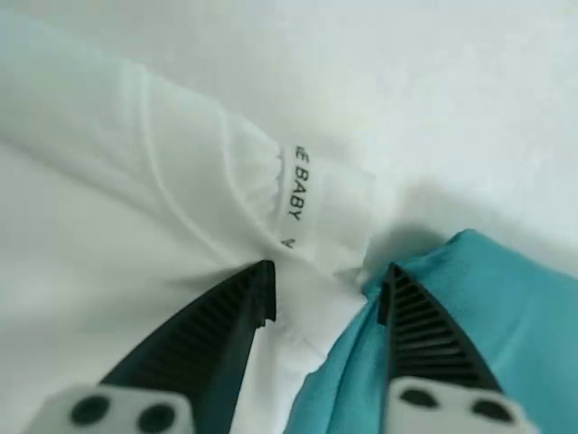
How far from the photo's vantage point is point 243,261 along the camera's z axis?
120 mm

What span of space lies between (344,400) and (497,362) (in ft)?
0.167

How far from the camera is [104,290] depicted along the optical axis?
115 millimetres

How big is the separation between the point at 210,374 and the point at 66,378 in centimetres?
6.1

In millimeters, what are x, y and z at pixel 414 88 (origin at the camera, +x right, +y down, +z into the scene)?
(33, -37, 116)

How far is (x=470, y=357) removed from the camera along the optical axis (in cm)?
8.8

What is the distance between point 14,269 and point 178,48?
0.073m

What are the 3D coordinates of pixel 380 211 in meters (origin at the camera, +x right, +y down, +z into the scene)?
(0.025, -0.002, 0.122)

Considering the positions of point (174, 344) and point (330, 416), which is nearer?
point (174, 344)

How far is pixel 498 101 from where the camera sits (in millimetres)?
121

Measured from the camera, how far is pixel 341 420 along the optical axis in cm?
12.9

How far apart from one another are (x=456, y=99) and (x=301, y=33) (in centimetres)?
4.8

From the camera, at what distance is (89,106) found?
0.337 feet

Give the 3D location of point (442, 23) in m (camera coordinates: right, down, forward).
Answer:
(0.040, -0.054, 0.113)

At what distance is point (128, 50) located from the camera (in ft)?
0.336

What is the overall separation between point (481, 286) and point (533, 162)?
42 mm

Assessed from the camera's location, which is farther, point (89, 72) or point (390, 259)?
point (390, 259)

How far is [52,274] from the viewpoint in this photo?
0.368 feet

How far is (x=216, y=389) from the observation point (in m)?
0.086

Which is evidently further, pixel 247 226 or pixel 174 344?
pixel 247 226

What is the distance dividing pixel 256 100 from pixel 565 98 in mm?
93
